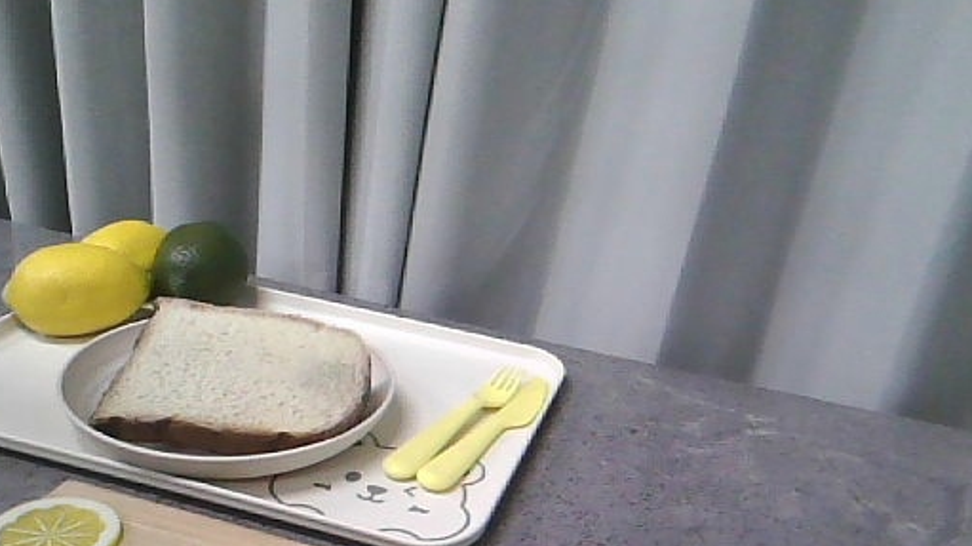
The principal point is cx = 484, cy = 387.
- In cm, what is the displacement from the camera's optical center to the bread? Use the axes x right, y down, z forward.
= (-15.4, -0.5, 53.3)
